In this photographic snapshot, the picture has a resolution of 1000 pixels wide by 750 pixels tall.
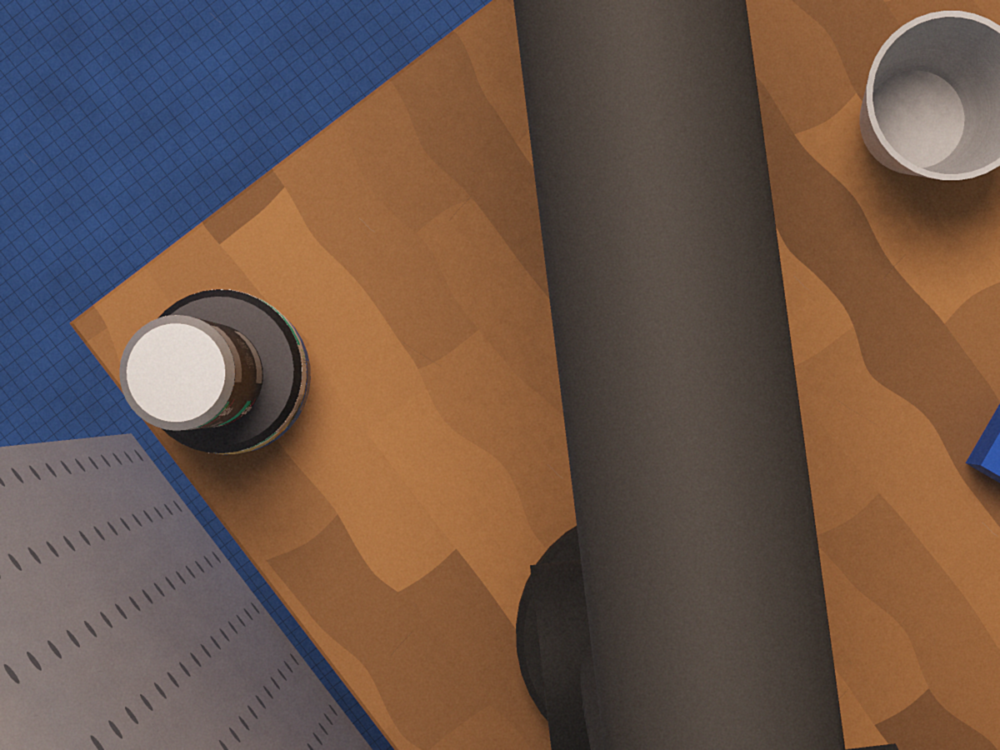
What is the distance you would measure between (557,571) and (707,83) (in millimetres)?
411

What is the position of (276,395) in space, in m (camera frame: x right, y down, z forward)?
(-0.115, 0.011, 1.184)

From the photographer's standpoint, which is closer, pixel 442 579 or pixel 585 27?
pixel 585 27

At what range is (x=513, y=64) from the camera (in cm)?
125.5

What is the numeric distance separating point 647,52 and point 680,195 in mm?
49

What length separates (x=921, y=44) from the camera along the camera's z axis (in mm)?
1199

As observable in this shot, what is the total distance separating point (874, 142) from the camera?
46.69 inches

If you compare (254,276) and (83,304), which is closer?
(254,276)

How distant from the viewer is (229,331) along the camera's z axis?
1.119 metres

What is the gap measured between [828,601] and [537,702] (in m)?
0.171

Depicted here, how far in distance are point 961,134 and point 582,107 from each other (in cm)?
54.2

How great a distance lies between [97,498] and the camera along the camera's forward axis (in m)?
1.804

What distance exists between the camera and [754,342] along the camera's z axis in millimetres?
749

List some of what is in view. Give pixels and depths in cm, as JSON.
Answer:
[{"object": "can", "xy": [190, 373], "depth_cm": 105.0}]

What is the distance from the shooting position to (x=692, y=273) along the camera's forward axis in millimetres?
745

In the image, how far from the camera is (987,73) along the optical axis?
3.935 feet

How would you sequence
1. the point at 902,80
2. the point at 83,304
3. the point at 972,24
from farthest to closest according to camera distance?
the point at 83,304
the point at 902,80
the point at 972,24

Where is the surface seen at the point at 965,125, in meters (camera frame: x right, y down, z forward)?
(0.253, -0.136, 1.248)
